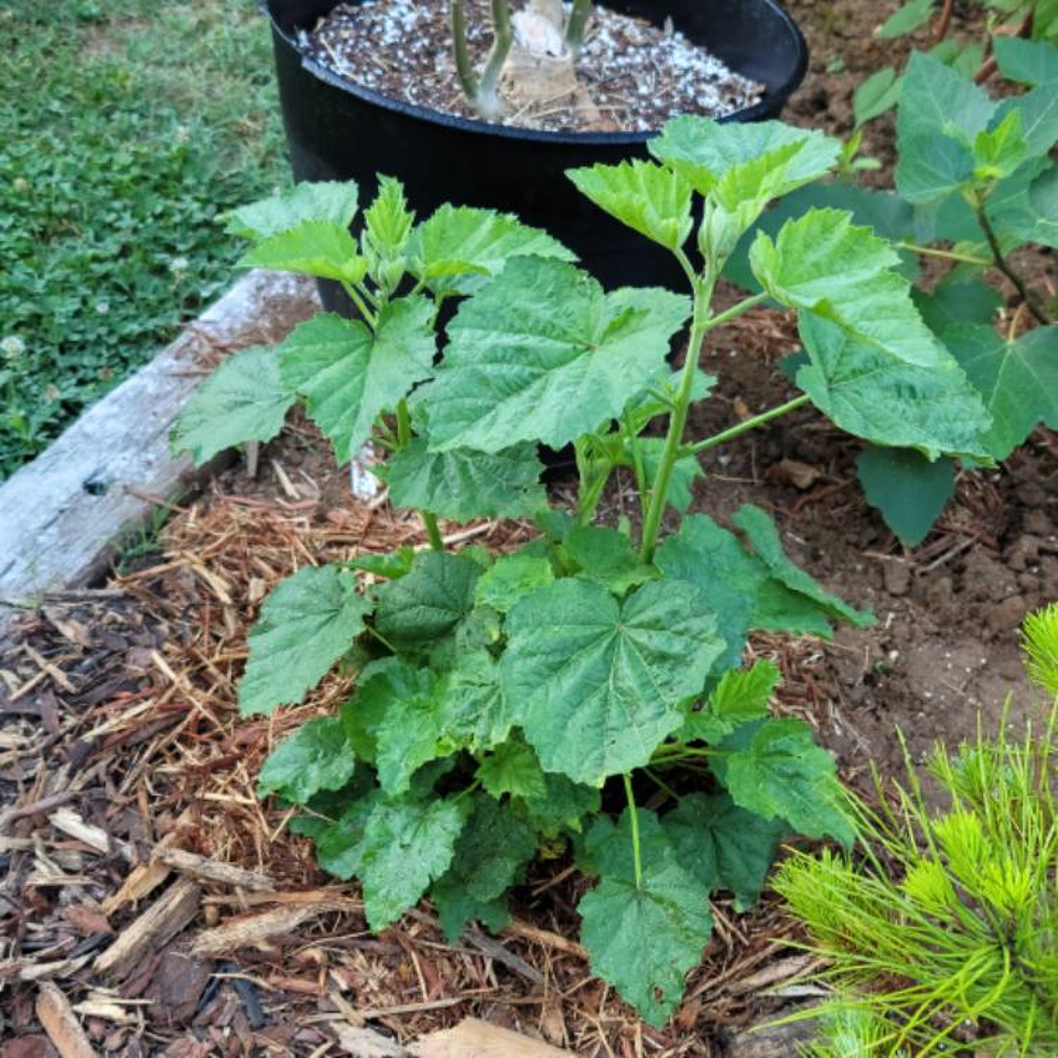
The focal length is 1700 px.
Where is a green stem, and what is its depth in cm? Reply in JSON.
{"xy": [679, 411], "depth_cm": 100.4}
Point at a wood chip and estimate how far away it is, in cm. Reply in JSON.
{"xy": [263, 926], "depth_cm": 115.3}
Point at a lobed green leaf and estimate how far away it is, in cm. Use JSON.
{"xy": [545, 357], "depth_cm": 95.6}
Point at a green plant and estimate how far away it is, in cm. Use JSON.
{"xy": [583, 597], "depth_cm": 100.9}
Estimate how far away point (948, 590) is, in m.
1.472
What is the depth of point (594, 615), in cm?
100.9
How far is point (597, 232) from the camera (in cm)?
137.3
